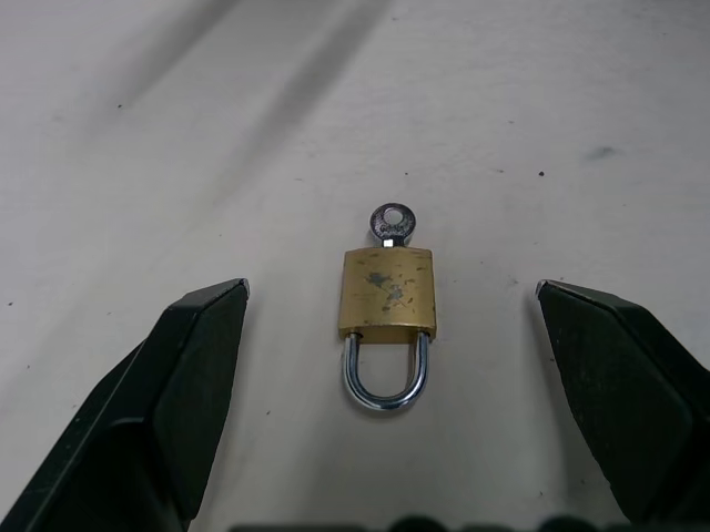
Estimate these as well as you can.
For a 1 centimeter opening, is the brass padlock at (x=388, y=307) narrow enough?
Nope
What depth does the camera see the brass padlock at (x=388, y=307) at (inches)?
3.9
